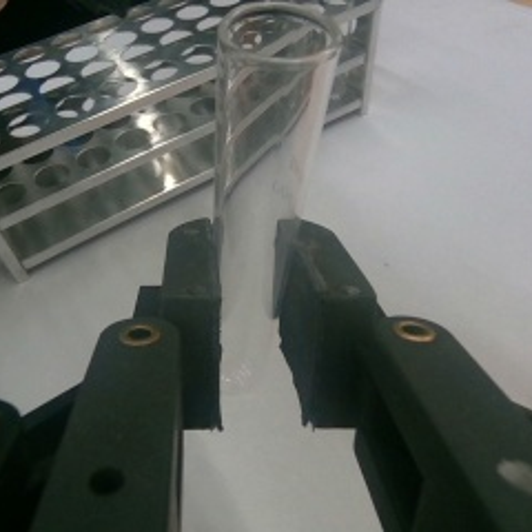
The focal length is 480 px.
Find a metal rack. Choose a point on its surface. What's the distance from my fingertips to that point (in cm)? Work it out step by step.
Where the fingertips would meet: pixel (250, 302), depth ≈ 11.2 cm
Metal rack: pixel (74, 127), depth ≈ 21.9 cm
Ahead = object depth - fingertip depth = 21.9 - 11.2 = 10.7 cm
Right of the fingertips ≈ -7.1 cm
Down from the fingertips ≈ -7.2 cm
Straight-line distance = sqrt(ahead^2 + right^2 + down^2) = sqrt(10.7^2 + (-7.1)^2 + (-7.2)^2) = 14.7 cm
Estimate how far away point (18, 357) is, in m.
0.226
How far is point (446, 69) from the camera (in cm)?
34.0
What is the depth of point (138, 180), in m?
0.266
